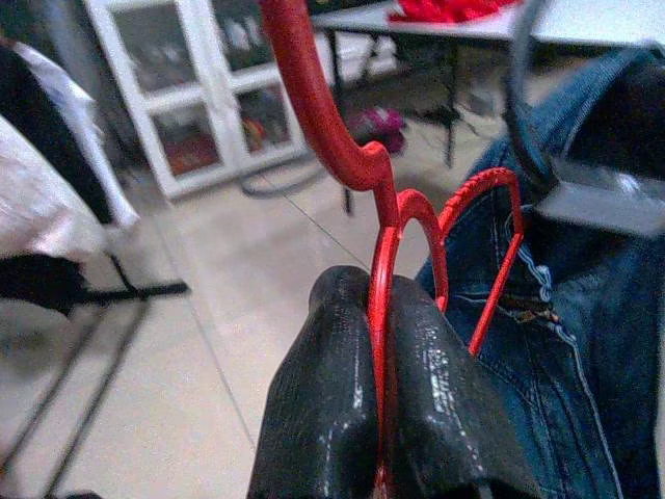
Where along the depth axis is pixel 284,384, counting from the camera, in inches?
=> 2.6 in
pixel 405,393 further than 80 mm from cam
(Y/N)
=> N
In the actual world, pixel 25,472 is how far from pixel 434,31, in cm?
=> 131.9 cm
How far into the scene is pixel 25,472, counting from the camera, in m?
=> 0.924 m
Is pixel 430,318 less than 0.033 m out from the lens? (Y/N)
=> N
